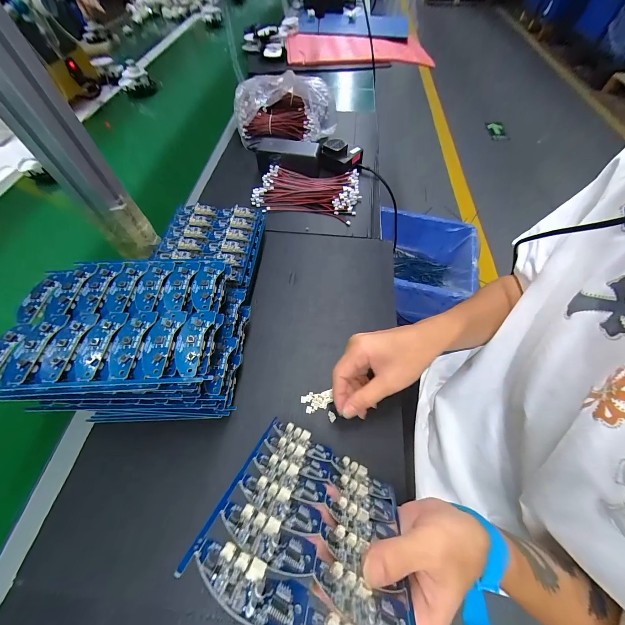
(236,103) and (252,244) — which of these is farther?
(236,103)

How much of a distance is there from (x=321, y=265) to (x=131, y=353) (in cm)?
30.5

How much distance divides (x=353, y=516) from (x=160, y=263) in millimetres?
296

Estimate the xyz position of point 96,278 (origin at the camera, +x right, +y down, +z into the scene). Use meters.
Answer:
(-0.218, -0.034, 0.269)

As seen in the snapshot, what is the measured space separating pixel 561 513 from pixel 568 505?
0.020 metres

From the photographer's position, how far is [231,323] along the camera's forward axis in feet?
1.013

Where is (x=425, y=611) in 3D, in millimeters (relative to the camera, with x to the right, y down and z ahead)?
(71, 190, 169)

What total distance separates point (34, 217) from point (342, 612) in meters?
0.829

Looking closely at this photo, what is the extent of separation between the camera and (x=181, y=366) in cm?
21.7

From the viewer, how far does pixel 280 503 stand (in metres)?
0.191

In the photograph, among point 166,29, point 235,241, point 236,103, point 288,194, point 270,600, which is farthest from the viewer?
point 166,29

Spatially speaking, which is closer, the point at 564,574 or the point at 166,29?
the point at 564,574

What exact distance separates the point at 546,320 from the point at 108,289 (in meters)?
0.448

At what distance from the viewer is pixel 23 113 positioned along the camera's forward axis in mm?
229

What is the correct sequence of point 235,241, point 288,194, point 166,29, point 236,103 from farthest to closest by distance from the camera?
point 166,29, point 236,103, point 288,194, point 235,241

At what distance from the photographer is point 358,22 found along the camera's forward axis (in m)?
1.115

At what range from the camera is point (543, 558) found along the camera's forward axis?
246 millimetres

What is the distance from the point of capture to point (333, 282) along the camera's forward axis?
436mm

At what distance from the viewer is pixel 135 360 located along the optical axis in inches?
8.84

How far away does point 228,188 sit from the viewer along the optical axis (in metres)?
0.565

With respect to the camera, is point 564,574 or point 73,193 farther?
point 73,193

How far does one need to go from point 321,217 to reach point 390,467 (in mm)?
421

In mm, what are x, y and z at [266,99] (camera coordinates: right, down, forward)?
(-97, -444, 557)
